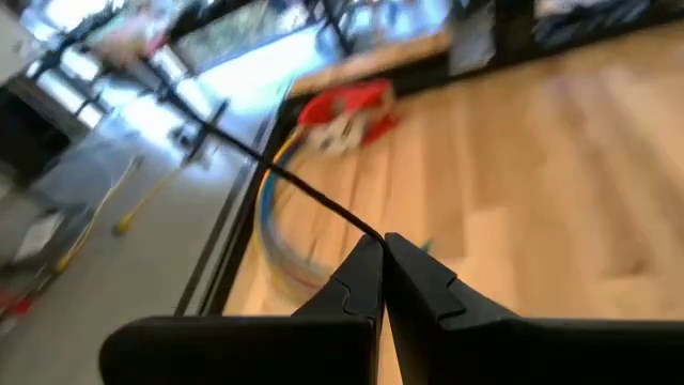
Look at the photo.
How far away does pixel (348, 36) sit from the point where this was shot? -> Around 227.3 cm.
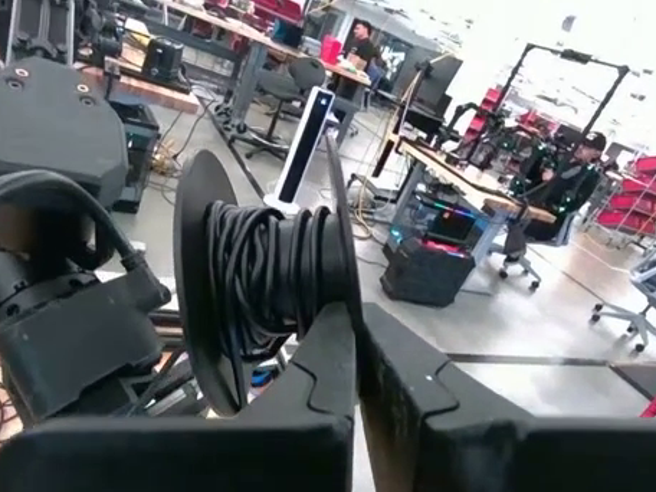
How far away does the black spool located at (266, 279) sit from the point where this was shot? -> Around 11.6 cm.
